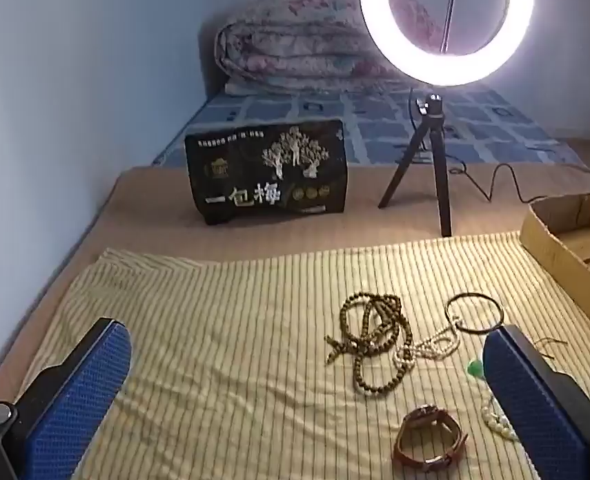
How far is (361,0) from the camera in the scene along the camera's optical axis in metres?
0.45

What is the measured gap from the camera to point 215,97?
1.35 metres

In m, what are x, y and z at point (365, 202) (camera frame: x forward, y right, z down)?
(0.698, 0.117, -0.063)

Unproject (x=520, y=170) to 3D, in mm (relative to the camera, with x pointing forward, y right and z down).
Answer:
(776, 462, -136)

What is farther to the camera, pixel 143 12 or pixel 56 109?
pixel 143 12

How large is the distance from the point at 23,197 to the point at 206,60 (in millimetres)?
1016

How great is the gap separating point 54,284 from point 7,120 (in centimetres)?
23.1

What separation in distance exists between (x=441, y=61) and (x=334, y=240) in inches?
11.53

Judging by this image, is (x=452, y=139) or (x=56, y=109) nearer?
(x=56, y=109)

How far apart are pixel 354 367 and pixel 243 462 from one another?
0.15 metres

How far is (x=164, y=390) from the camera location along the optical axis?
0.39 m

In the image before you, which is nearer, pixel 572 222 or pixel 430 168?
pixel 572 222

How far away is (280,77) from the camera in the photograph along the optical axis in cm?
129.2

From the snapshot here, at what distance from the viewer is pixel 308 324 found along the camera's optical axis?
0.47 meters

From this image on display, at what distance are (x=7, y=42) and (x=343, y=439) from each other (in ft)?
1.92

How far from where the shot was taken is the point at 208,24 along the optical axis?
1.30 m

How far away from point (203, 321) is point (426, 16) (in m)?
1.18

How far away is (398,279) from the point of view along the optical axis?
0.52 m

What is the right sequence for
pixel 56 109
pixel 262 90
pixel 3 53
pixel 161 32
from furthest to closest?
pixel 262 90, pixel 161 32, pixel 56 109, pixel 3 53

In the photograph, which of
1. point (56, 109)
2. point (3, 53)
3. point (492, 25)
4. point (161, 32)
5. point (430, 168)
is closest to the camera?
point (3, 53)

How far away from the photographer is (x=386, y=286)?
1.682ft

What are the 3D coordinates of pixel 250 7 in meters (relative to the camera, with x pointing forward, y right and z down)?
(1.208, -0.144, -0.737)

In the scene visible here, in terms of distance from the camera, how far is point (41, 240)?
52.6 cm
